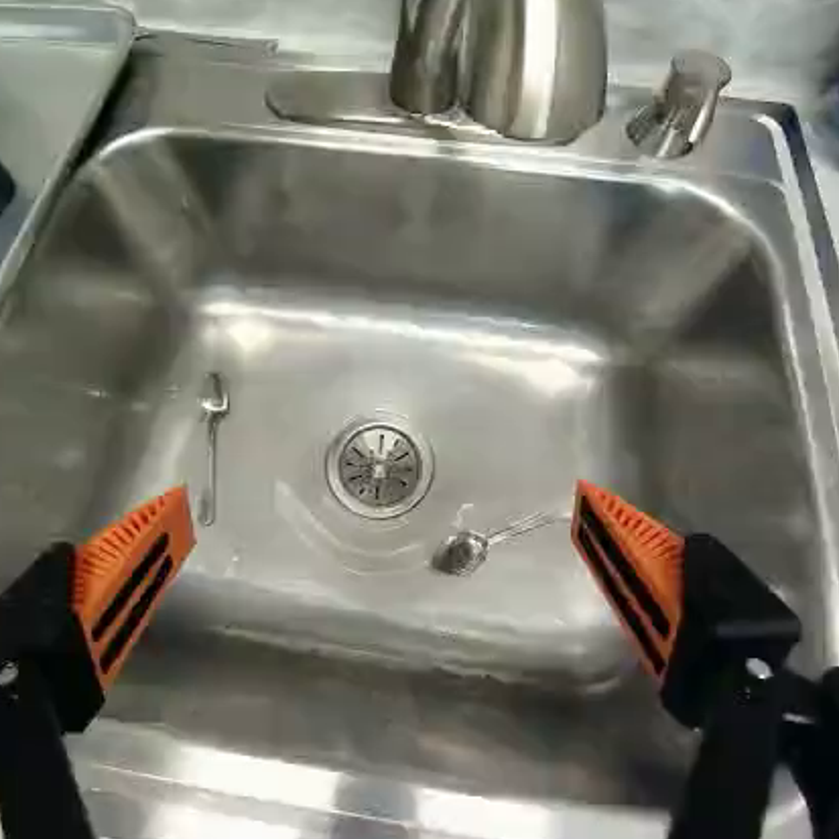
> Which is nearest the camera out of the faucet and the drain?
faucet
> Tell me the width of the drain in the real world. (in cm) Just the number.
10.7
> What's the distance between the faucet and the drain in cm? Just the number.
41.9
